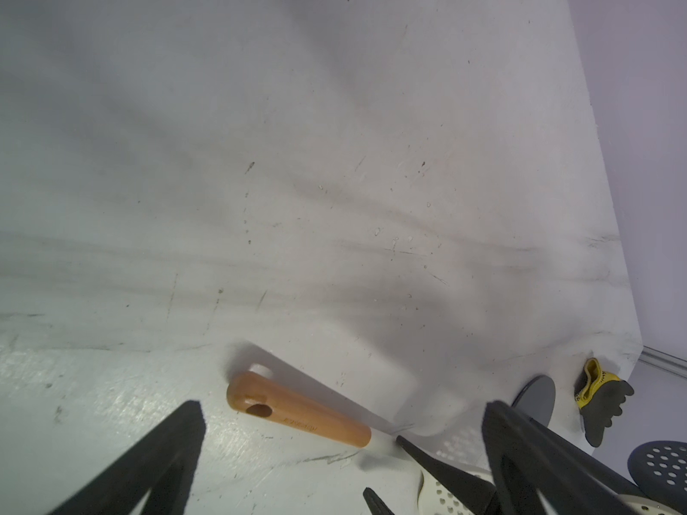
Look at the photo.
Q: how far away is pixel x=460, y=226 from the camera in this shot
A: 256 millimeters.
Q: Tell me how far into the scene pixel x=8, y=233 sits, measured from the camera.
A: 119 millimeters.
Q: Okay, pixel x=144, y=110 versus pixel x=261, y=137: which one's closer to the camera?
A: Pixel x=144, y=110.
